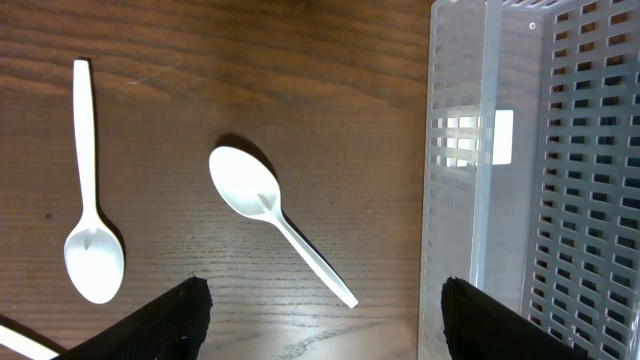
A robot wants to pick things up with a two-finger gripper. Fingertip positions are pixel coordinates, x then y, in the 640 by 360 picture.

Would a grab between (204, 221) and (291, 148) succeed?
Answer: Yes

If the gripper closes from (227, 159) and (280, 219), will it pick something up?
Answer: No

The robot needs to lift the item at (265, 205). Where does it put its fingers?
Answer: [[227, 218], [282, 162]]

